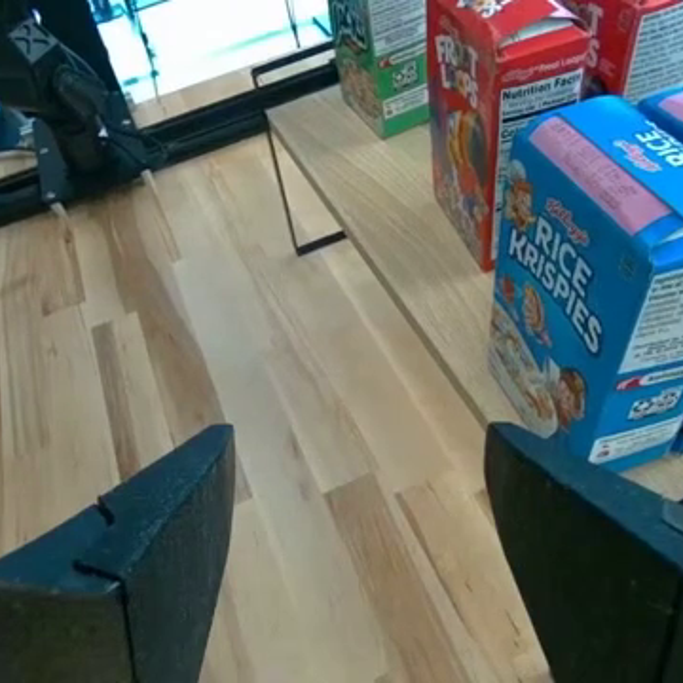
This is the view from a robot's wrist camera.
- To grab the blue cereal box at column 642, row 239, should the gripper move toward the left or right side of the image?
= right
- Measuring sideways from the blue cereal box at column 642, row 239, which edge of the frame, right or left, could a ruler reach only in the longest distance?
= left
